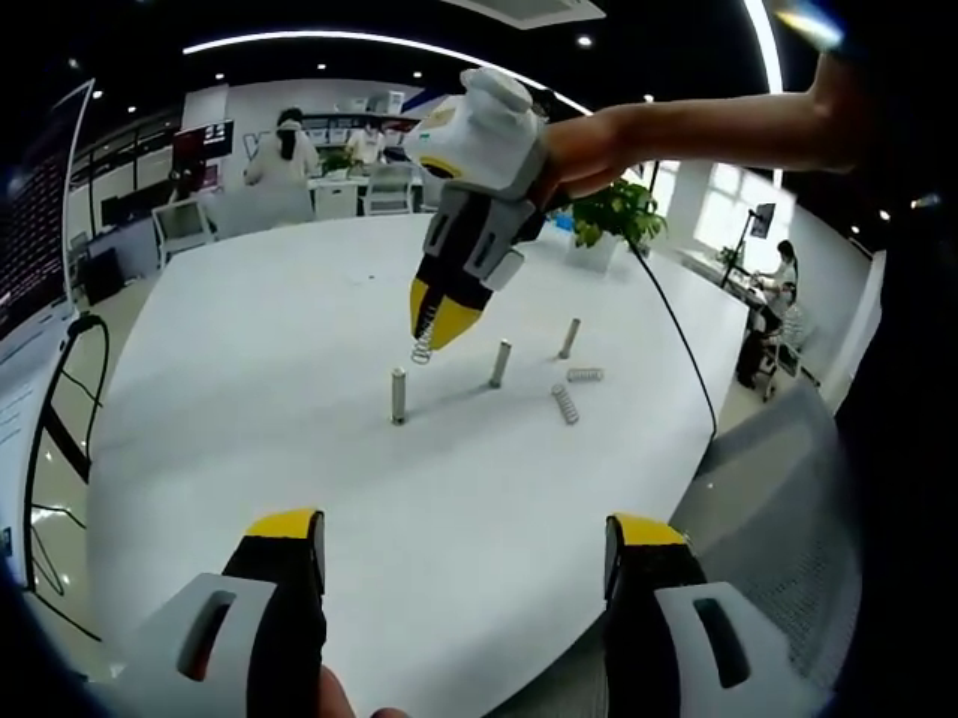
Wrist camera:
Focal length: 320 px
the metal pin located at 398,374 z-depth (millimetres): 257
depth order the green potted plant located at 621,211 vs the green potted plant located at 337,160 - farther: green potted plant located at 337,160
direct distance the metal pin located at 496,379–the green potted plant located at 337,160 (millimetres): 3580
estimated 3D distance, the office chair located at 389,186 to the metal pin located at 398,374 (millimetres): 3044
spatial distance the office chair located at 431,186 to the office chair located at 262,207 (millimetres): 1399
